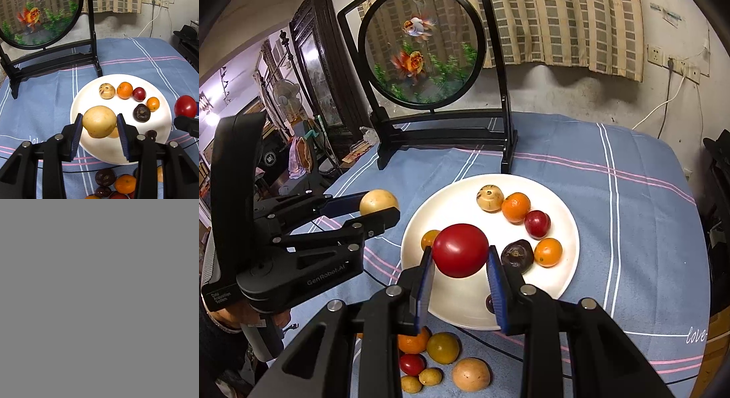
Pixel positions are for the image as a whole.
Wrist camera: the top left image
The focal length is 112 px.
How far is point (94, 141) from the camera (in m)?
0.232
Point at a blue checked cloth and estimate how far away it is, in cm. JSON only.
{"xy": [35, 103], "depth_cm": 31.6}
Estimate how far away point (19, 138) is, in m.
0.233
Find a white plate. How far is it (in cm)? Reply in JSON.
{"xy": [81, 99], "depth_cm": 29.4}
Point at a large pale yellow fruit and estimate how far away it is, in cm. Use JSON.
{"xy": [99, 121], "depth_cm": 10.4}
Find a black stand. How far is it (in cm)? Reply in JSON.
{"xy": [93, 44], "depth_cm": 36.1}
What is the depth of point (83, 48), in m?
0.512
